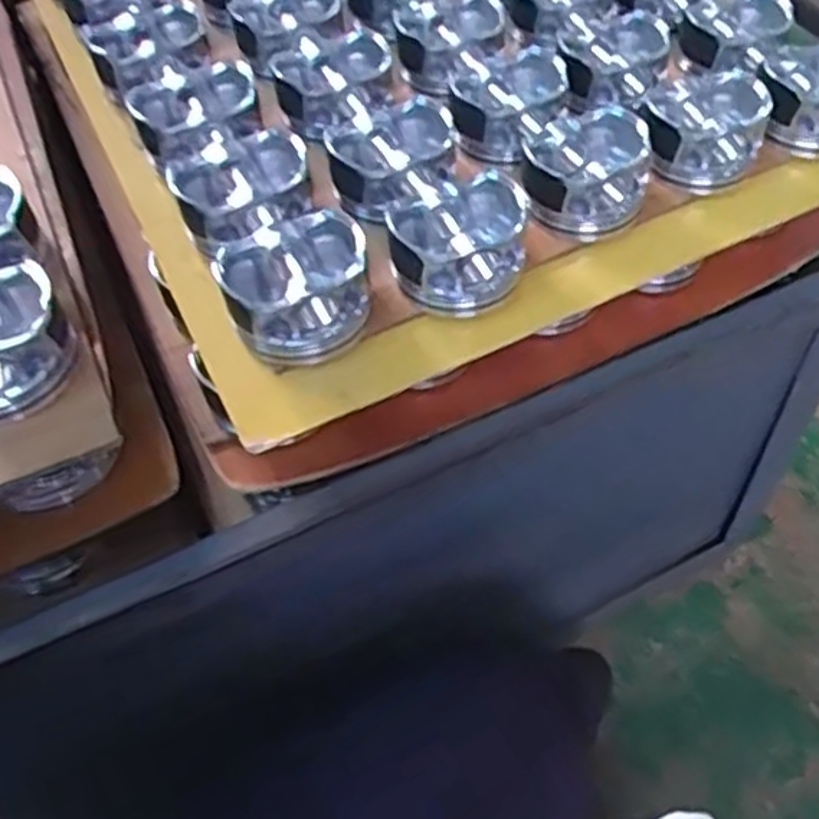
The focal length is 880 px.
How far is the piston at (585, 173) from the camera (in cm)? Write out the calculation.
Edge pixels: (589, 110), (589, 241)
Physical span ≈ 8.7 cm
Span in the image = 241 − 110 = 131 px
Distance = focal length × physical span ÷ span in the image = 880 × 8.7 ÷ 131 = 58.4 cm
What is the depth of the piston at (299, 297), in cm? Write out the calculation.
Edge pixels: (223, 299), (365, 237)
Physical span ≈ 9.1 cm
Span in the image = √((365 − 223)² + (299 − 237)²) = 155 px
Distance = focal length × physical span ÷ span in the image = 880 × 9.1 ÷ 155 = 51.7 cm
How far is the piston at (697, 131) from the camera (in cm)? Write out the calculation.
Edge pixels: (639, 111), (772, 111)
Physical span ≈ 9.4 cm
Span in the image = 772 − 639 = 133 px
Distance = focal length × physical span ÷ span in the image = 880 × 9.4 ÷ 133 = 62.2 cm
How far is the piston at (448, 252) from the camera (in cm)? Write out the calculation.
Edge pixels: (480, 173), (480, 312)
Physical span ≈ 8.6 cm
Span in the image = 312 − 173 = 139 px
Distance = focal length × physical span ÷ span in the image = 880 × 8.6 ÷ 139 = 54.4 cm
